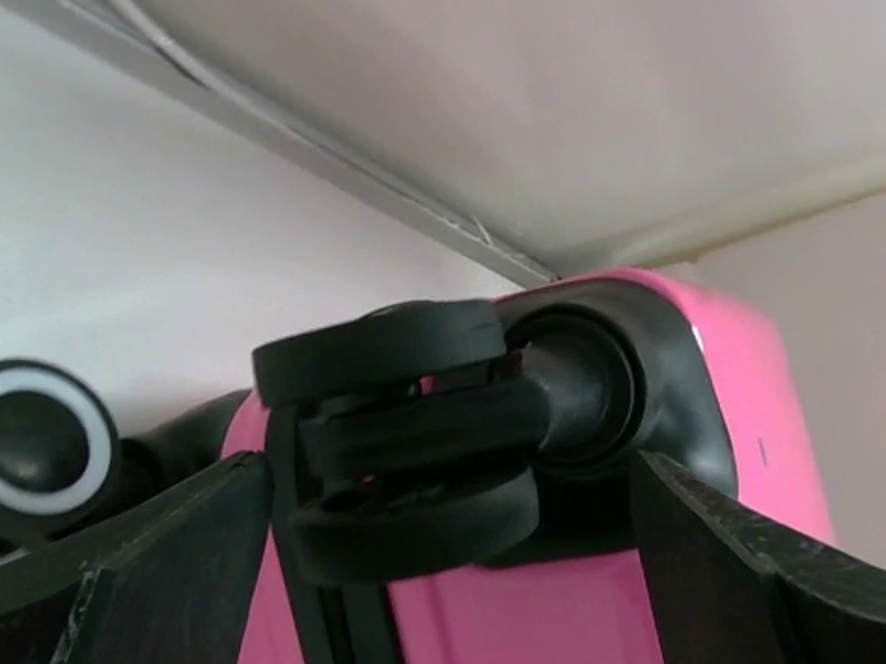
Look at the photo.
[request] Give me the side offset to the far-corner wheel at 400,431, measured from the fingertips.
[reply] left by 1.1 cm
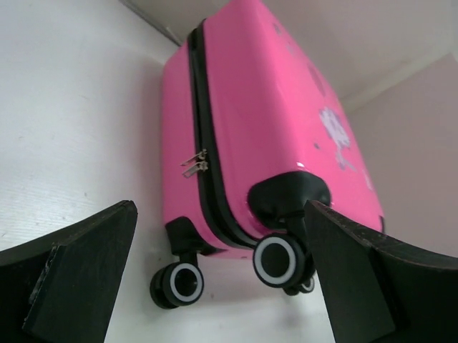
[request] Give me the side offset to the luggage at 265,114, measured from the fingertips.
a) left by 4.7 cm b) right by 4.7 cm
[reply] b
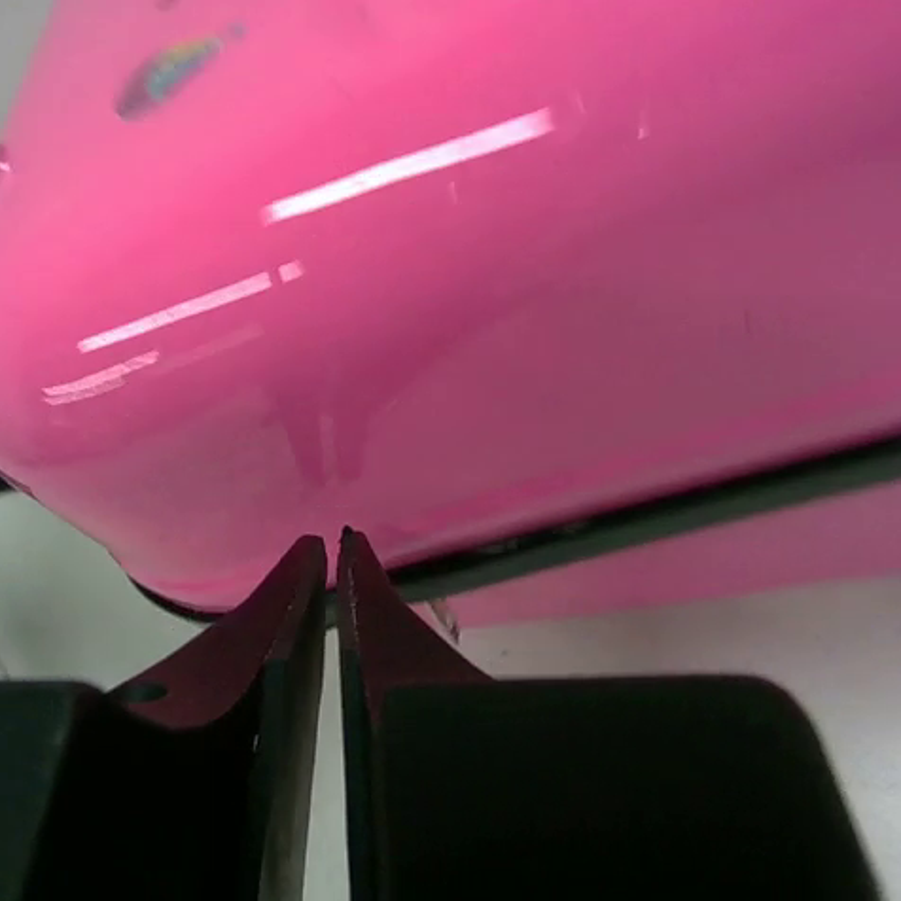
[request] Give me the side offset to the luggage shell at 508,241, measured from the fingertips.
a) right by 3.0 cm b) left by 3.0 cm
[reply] a
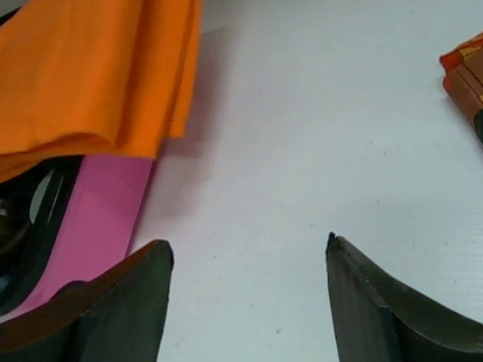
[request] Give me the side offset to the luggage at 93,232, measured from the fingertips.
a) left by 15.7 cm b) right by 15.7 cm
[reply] a
